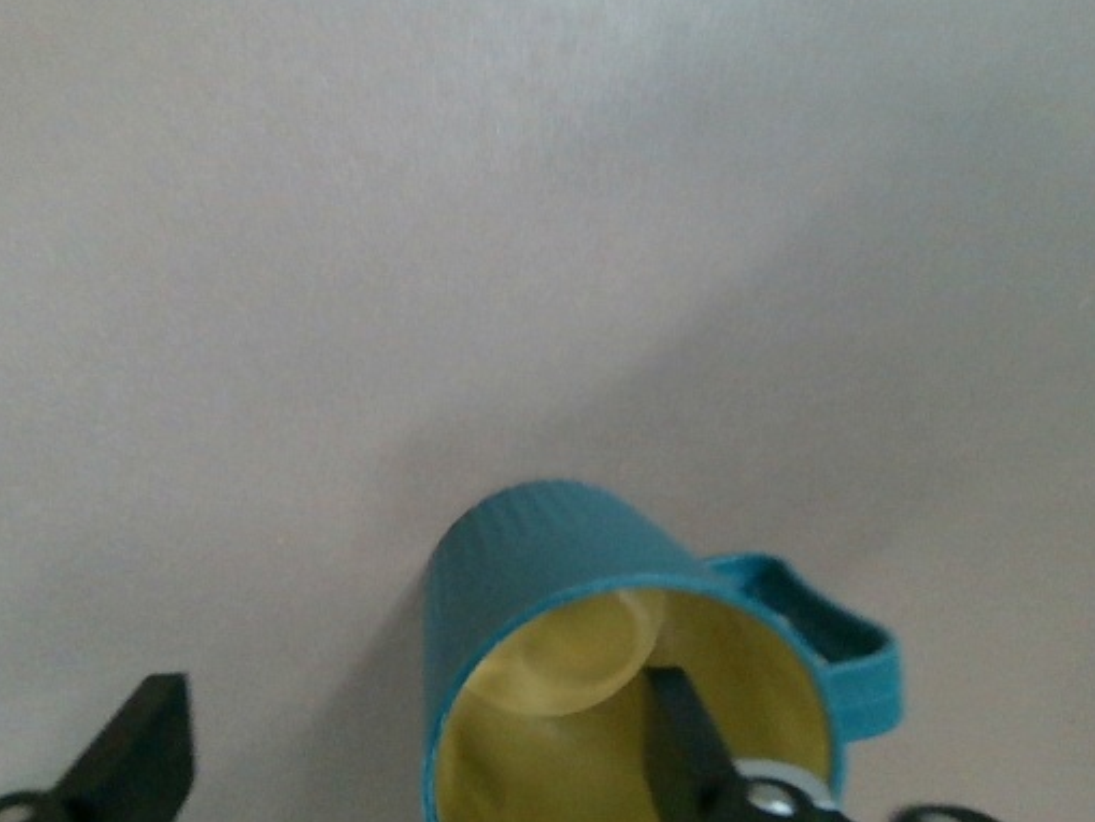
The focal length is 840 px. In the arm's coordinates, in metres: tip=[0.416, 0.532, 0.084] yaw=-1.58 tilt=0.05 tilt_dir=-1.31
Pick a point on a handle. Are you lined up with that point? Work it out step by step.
Handle: pixel (852, 648)
Going straight down, the gripper lands at: (419, 658)
Gap right in the picture ≈ 0.095 m
Gap up in the picture ≈ -0.002 m
Picture right, in the arm's axes = (cos(yaw), sin(yaw)) = (cos(-1.58), sin(-1.58)) = (-0.009, -1.000)
Picture up, in the arm's axes = (-sin(yaw), cos(yaw)) = (1.000, -0.009)
Move = gap right · picture right + gap up · picture up = 0.095 · (-0.009, -1.000) + (-0.002) · (1.000, -0.009) = (-0.003, -0.095) m
Target = tip + move = (0.416, 0.532) + (-0.003, -0.095) = (0.413, 0.437) m
Length of the move = √((-0.003)² + (-0.095)²) = 0.095 m
Lined up (within 0.02 m)? 0.095 ≥ 0.02, so no
